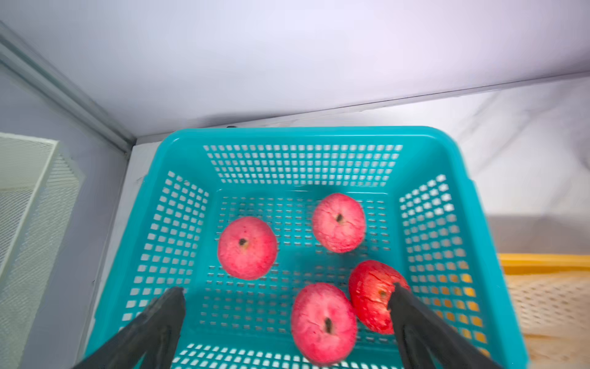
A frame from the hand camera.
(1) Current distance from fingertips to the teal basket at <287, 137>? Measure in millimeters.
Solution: 185 millimeters
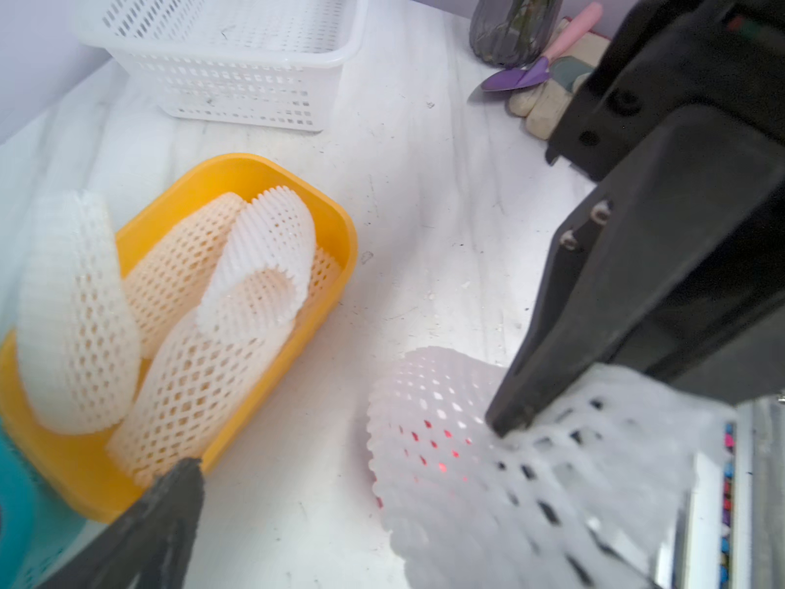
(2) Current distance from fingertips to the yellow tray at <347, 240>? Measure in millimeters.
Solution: 186 millimeters
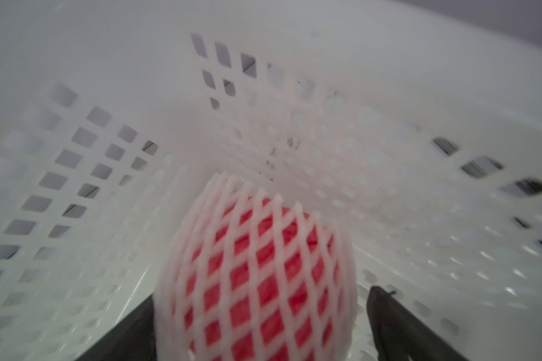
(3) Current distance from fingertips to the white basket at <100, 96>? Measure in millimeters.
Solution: 110 millimeters
